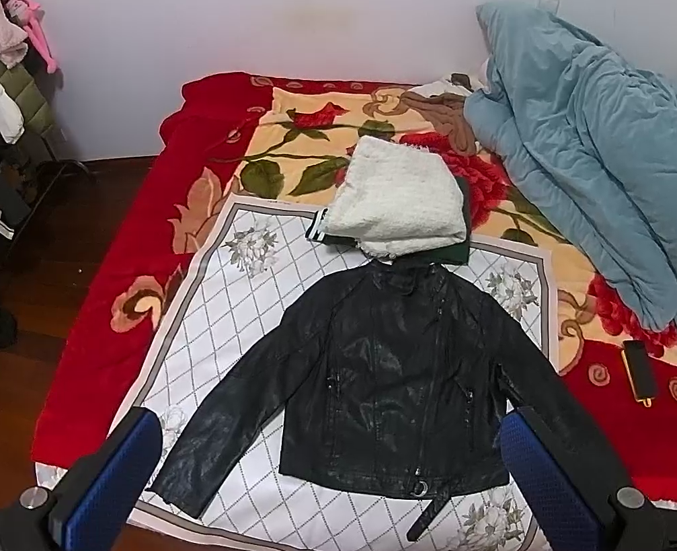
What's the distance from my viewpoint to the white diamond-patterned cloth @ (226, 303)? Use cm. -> 66.8 centimeters
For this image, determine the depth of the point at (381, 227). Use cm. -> 66.9 centimeters
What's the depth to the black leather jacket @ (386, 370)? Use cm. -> 53.5 centimeters
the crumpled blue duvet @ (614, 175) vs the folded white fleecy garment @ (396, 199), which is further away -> The crumpled blue duvet
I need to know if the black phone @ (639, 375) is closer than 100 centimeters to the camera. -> Yes
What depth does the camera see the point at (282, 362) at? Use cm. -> 52.2 centimeters
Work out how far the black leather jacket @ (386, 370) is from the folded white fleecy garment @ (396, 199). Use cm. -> 29.5 centimeters
